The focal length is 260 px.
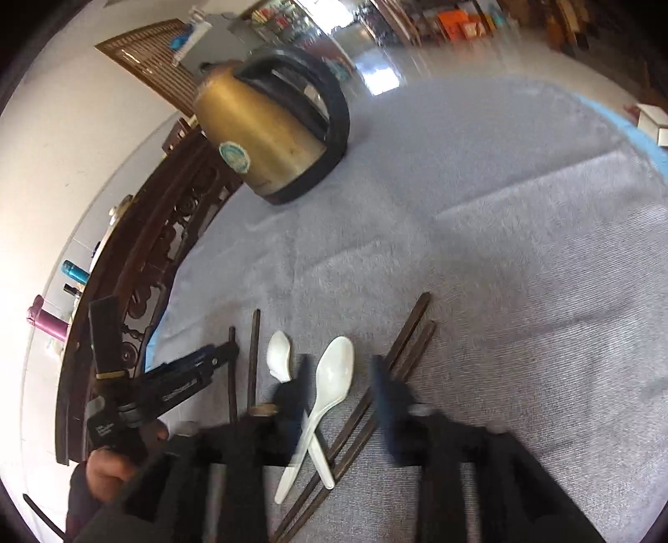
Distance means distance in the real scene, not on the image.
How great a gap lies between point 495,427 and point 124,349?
61.5 cm

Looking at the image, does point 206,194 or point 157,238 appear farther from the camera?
point 206,194

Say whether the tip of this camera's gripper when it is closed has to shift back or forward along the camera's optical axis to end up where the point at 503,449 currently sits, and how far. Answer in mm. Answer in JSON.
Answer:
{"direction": "back", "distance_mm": 72}

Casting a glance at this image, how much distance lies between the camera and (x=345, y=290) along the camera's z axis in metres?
0.21

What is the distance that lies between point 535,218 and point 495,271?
0.06m

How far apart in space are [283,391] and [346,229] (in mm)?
173

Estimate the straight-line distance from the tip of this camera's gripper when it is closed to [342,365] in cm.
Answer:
3.8

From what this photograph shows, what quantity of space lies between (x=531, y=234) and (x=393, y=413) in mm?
146

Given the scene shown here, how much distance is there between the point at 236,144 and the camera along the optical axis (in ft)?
0.84

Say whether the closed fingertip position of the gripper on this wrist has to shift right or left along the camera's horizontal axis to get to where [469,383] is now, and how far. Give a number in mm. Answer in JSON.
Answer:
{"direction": "right", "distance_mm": 72}

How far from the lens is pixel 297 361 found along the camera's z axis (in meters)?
0.20

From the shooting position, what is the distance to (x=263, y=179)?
0.30 meters

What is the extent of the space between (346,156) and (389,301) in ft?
0.74

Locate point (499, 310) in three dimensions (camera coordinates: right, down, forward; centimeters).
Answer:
(9.5, 0.9, 13.0)

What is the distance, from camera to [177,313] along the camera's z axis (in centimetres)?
41.3

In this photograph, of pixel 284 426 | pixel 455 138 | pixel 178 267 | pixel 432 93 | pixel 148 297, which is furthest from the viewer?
pixel 178 267

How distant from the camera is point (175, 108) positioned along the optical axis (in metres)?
1.51

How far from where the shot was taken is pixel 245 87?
8.15 inches

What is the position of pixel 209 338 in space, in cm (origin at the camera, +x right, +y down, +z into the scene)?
(-16.7, 5.8, 30.1)

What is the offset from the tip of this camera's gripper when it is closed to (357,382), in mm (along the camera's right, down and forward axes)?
(11, 22, 34)

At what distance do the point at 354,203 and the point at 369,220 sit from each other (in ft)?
0.12

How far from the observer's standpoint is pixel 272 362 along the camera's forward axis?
0.21 metres

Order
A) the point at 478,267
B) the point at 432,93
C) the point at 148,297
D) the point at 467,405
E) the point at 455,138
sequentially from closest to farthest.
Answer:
the point at 467,405, the point at 478,267, the point at 455,138, the point at 432,93, the point at 148,297

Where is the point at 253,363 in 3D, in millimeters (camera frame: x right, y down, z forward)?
(-82, 66, 230)

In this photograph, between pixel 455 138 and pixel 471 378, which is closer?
pixel 471 378

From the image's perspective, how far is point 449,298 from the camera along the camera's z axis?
0.501 feet
